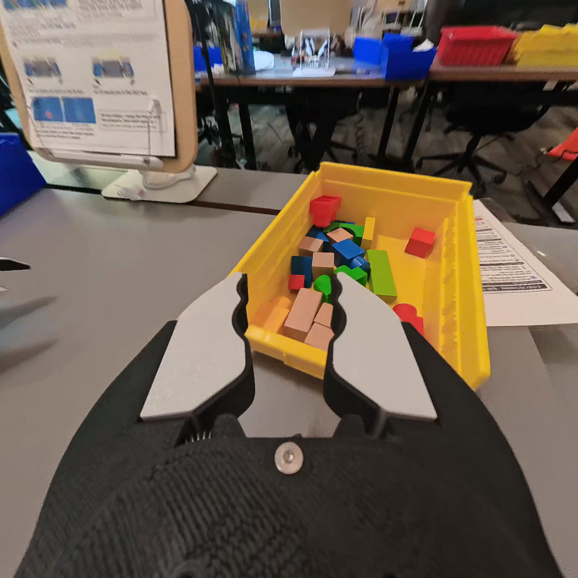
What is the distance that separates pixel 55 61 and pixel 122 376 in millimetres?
593

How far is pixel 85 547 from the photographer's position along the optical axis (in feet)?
0.128

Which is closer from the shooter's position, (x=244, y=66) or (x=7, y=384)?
(x=7, y=384)

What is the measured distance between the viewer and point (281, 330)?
274mm

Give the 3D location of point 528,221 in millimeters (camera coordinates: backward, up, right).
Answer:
(-1631, 456, 1612)

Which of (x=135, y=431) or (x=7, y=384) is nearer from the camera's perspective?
(x=135, y=431)

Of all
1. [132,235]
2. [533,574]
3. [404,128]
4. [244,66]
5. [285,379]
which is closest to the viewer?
[533,574]

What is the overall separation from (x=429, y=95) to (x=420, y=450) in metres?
2.008

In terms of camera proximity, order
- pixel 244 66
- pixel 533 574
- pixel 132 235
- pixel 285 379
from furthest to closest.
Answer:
pixel 244 66 > pixel 132 235 > pixel 285 379 > pixel 533 574

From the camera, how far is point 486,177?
2024 millimetres

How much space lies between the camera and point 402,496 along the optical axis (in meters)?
0.045

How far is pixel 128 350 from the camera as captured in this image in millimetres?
293

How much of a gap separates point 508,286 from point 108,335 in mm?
537

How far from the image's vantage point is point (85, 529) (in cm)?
4.1

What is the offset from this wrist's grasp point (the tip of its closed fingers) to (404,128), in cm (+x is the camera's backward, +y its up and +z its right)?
(-268.0, 186.7, 134.8)

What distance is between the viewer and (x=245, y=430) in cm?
23.4

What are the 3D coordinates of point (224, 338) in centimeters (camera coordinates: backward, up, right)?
(-8.4, -1.7, -2.2)

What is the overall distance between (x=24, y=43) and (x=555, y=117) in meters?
4.710

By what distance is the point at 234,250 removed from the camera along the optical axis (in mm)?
407

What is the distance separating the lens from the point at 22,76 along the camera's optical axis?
404 mm

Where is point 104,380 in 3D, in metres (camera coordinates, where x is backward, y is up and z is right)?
(-0.270, -0.101, -0.205)

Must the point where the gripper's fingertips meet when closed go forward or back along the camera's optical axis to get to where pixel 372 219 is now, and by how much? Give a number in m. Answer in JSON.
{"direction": "forward", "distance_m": 0.251}

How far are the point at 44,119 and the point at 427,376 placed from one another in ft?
2.186

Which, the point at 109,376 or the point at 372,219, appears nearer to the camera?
the point at 109,376

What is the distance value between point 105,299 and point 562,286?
0.632 metres

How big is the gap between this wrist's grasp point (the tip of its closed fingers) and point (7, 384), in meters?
0.356

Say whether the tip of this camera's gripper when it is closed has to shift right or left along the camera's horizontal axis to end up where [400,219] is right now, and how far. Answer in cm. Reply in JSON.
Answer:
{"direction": "right", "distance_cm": 17.6}
